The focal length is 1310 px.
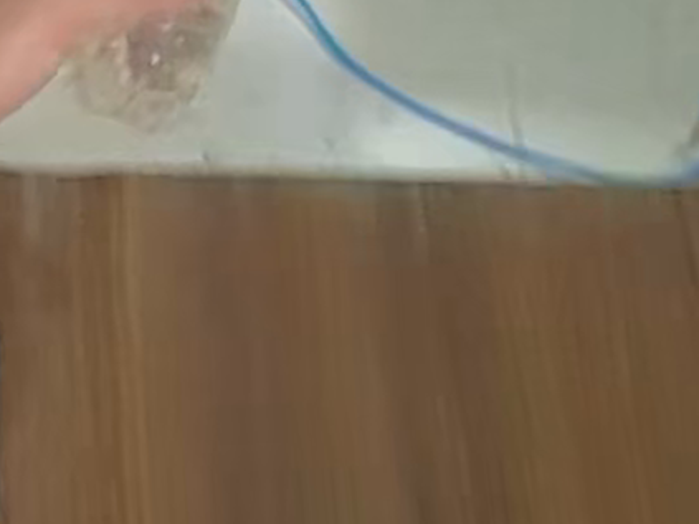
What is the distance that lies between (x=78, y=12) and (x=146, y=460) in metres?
0.185

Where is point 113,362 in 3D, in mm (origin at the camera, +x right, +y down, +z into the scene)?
(-98, 42, 538)

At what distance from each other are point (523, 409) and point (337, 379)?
2.97 inches

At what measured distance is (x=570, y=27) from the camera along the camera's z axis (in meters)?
1.773

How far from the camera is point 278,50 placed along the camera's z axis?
5.026 feet

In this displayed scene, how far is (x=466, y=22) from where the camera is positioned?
1.789 meters

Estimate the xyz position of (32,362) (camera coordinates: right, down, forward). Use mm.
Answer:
(-131, 42, 534)

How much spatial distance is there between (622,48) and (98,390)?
1358 mm

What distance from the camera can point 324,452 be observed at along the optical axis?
0.535 metres

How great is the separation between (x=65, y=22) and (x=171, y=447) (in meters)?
0.181

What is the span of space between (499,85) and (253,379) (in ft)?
4.283

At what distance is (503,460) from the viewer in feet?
1.763

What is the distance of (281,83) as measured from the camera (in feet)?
5.021

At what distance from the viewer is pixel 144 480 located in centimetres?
52.1

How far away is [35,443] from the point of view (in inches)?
20.52

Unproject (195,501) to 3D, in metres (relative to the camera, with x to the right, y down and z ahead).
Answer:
(-0.061, 0.096, 0.522)

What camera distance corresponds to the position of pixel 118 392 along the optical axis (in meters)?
0.534

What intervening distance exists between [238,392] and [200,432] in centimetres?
2.3
